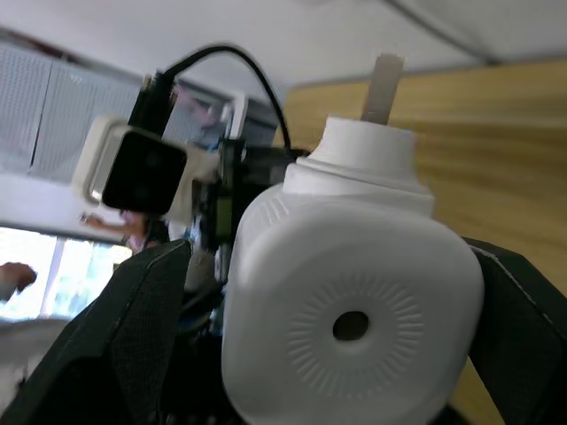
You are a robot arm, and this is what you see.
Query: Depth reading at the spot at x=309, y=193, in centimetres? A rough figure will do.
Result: 8 cm
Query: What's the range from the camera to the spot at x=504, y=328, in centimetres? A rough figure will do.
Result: 7 cm
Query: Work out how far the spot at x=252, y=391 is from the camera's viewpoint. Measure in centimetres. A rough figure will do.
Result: 8 cm
